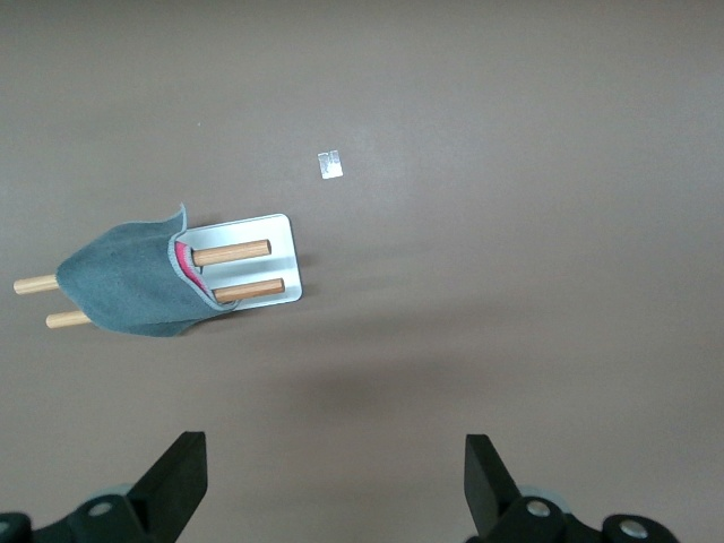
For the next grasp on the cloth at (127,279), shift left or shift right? It's left for the cloth at (127,279).
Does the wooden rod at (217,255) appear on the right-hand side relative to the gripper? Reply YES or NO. NO.
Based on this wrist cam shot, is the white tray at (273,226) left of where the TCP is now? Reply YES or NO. YES.
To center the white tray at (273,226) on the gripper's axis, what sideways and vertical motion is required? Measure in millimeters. In the tool frame, pointing the fingers straight at the white tray at (273,226) calls for a shift of 101 mm left and 90 mm up.
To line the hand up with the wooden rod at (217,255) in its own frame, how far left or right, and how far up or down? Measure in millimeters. Move the gripper 126 mm left and 61 mm up.
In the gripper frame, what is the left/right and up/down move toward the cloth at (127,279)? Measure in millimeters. Aligning the claw with the cloth at (127,279) in the tool frame takes 205 mm left and 39 mm up.
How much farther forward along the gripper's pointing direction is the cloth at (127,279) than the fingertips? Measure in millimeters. About 233 mm, forward only.
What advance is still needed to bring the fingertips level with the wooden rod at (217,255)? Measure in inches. Roughly 9.6 in.
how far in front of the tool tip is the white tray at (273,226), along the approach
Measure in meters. Close to 0.371 m.
